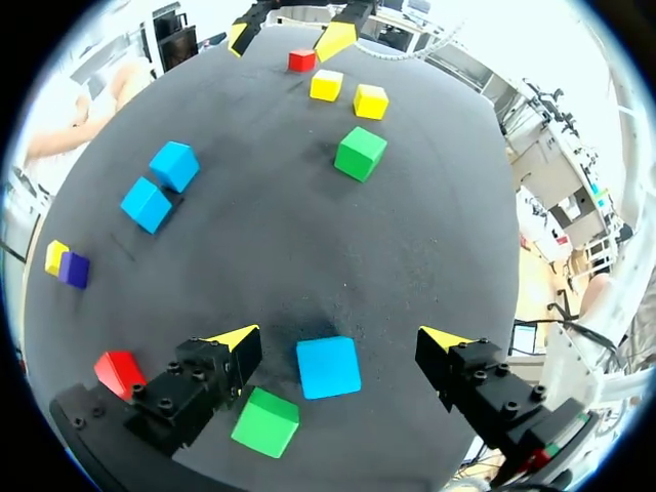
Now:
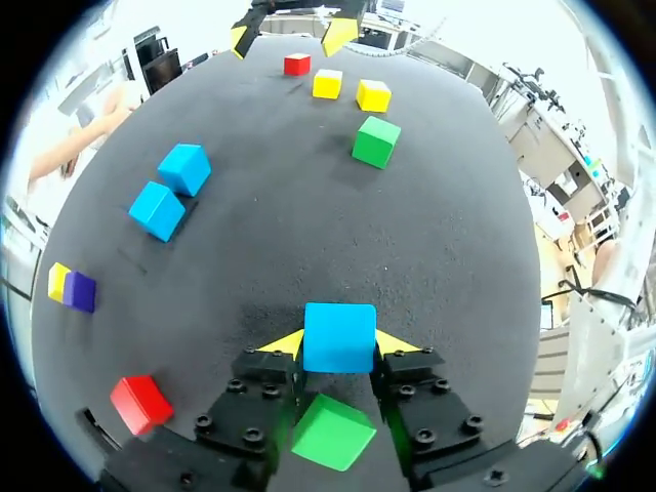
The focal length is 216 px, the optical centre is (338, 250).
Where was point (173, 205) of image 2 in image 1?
[160, 201]
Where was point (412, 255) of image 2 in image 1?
[375, 274]
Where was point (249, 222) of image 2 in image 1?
[226, 225]
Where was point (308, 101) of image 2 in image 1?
[304, 102]
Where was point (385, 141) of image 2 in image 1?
[366, 156]
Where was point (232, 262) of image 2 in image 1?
[206, 261]
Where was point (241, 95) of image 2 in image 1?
[241, 89]
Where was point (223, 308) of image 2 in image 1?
[195, 301]
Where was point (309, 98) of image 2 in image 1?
[306, 99]
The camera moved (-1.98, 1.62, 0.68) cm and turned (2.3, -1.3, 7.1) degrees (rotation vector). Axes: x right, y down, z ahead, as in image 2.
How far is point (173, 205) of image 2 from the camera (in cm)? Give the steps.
In image 1: (160, 201)
Lens distortion: too large to triangulate
Depth ≈ 12.0 cm
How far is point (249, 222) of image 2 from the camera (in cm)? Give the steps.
In image 1: (226, 225)
Lens distortion: too large to triangulate
Depth ≈ 14.0 cm
